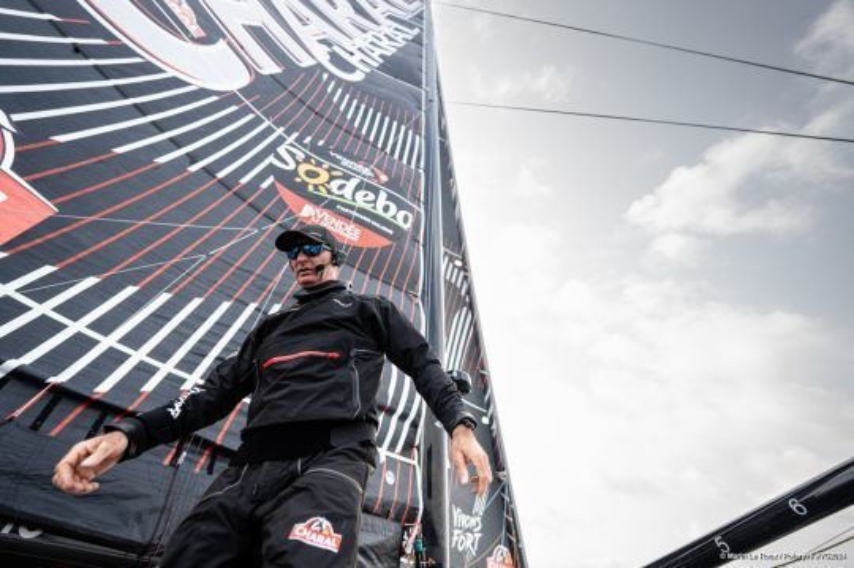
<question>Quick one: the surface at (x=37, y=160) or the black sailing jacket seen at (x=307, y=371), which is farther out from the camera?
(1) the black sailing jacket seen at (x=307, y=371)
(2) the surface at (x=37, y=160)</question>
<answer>(2)</answer>
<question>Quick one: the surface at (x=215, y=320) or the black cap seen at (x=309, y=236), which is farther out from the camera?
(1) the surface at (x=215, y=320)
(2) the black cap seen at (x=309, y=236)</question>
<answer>(1)</answer>
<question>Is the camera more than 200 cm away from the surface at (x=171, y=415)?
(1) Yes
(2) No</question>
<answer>(2)</answer>
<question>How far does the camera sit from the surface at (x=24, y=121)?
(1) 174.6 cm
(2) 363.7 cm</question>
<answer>(1)</answer>
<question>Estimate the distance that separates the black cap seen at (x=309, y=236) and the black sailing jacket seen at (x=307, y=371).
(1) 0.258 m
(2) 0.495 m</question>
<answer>(2)</answer>
